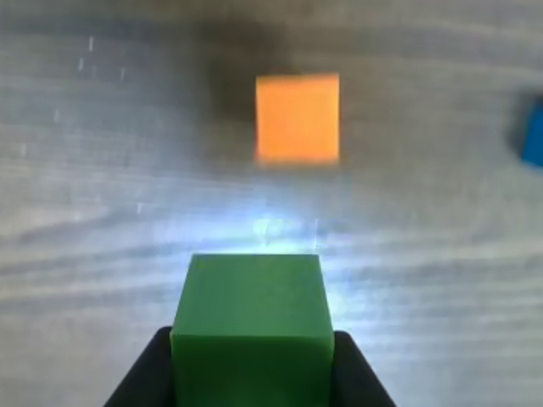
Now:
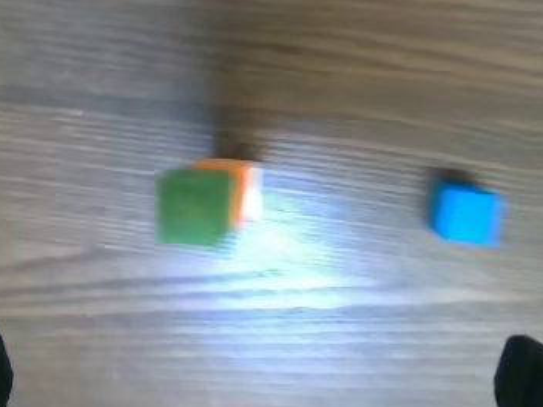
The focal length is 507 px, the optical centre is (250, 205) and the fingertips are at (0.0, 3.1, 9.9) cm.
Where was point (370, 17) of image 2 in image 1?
out of view
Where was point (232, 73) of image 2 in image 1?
out of view
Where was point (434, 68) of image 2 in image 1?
out of view
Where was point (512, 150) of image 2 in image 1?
out of view
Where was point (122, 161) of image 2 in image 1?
[149, 99]
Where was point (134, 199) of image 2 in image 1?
[165, 146]
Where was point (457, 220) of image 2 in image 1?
out of view
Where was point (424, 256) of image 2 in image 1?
[517, 198]
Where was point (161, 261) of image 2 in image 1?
[198, 220]
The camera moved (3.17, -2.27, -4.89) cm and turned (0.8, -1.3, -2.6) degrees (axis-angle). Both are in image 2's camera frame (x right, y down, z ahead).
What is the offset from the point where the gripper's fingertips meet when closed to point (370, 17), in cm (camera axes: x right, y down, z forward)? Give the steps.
Same point in image 1: out of view, so can't triangulate
Depth: about 26.0 cm
Right of the camera = (x - centre x) * depth / focal length = (370 - 250) * 26.0 / 507 = 6.2 cm
Down from the camera = (y - centre y) * depth / focal length = (17 - 205) * 26.0 / 507 = -9.6 cm
From the fingertips = (right, down, depth) - fingertips = (6.2, -9.6, 26.0) - (0.0, 3.1, 9.9) = (6.2, -12.7, 16.1) cm
Between the fingers? no
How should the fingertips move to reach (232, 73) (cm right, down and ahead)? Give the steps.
Same point in image 1: out of view, so can't triangulate
Depth: about 27.1 cm
Right of the camera = (x - centre x) * depth / focal length = (232 - 250) * 27.1 / 507 = -1.0 cm
Down from the camera = (y - centre y) * depth / focal length = (73 - 205) * 27.1 / 507 = -7.1 cm
From the fingertips = (right, down, depth) - fingertips = (-1.0, -7.1, 27.1) - (0.0, 3.1, 9.9) = (-1.0, -10.2, 17.2) cm
Between the fingers? no
